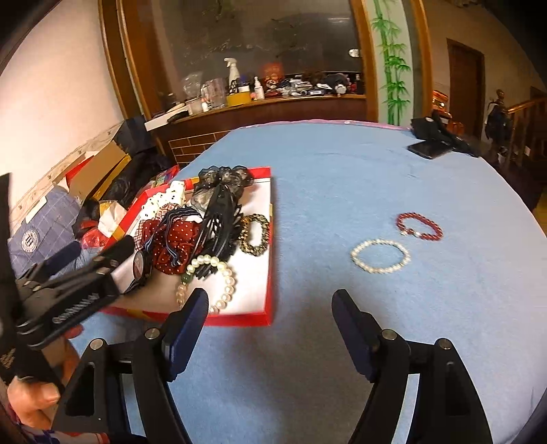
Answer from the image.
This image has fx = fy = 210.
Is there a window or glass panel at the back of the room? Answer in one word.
Yes
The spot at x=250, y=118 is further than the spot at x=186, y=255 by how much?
about 23.3 inches
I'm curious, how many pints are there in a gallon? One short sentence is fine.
There are eight pints in a gallon.
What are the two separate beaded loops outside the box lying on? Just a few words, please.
A table with a blue-grey top
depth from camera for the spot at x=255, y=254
about 9.4 inches
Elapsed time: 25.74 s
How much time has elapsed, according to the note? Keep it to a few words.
25.74 seconds
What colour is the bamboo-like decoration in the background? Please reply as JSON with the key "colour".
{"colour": "green"}
